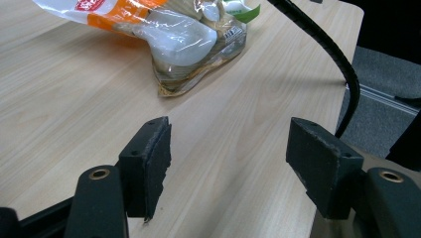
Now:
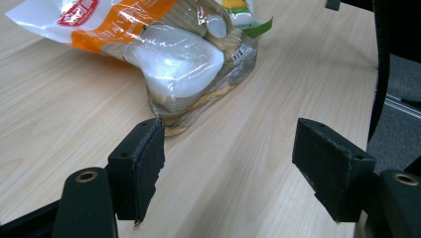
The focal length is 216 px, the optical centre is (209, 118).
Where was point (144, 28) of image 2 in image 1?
[148, 12]
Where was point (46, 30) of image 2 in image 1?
[65, 14]
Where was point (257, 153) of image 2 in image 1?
[246, 112]
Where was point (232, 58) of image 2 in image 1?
[224, 36]
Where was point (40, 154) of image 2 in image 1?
[62, 112]
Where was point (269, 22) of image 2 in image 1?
[257, 8]
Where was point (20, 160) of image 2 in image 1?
[46, 116]
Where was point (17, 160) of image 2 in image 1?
[44, 116]
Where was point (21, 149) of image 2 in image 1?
[46, 108]
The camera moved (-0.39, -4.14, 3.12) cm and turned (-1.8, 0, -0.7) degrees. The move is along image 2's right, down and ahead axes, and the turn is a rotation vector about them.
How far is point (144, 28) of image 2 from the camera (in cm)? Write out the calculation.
Match in image 1: (148, 12)
Lens distortion: small
With the camera's turn undone = (148, 12) rotated by (1.8, 0, 0.7) degrees = (148, 3)
Disparity in y = 3 - 28 = -25 px
Pixels from centre = 3 - 118 = -115 px
Depth = (focal length * move down - pixels from centre * move ahead) / disparity = (216 * (-4.14) - (-115) * 3.12) / (-25) = (-894.24 - (-358.8)) / (-25) = -535.44 / (-25) = 21.4 cm
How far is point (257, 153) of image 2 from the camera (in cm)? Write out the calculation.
Match in image 1: (246, 112)
Lens distortion: small
With the camera's turn undone = (246, 112) rotated by (1.8, 0, 0.7) degrees = (246, 106)
Disparity in y = 106 - 153 = -47 px
Pixels from centre = 106 - 118 = -12 px
Depth = (focal length * move down - pixels from centre * move ahead) / disparity = (216 * (-4.14) - (-12) * 3.12) / (-47) = (-894.24 - (-37.44)) / (-47) = -856.8 / (-47) = 18.2 cm
